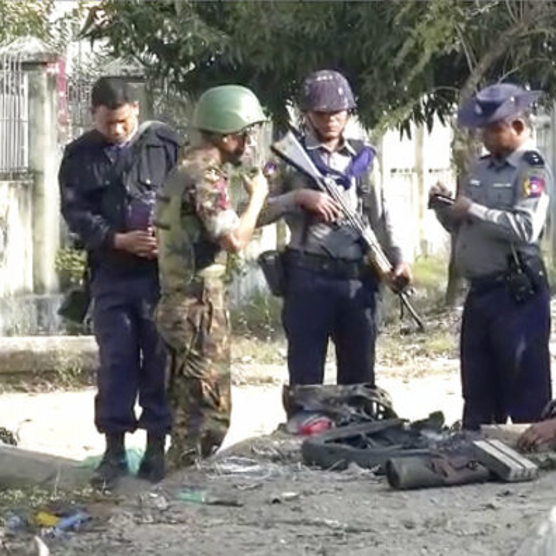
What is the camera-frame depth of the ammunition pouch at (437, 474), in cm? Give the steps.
Edge pixels: (385, 476), (487, 468)
Actual size across the view ≈ 32.9 cm
Apparent size = √((487 − 385)² + (476 − 468)²) = 102 px
Focal length ≈ 1950 px
Depth = focal length × actual size ÷ apparent size = 1950 × 32.9 ÷ 102 = 629.0 cm
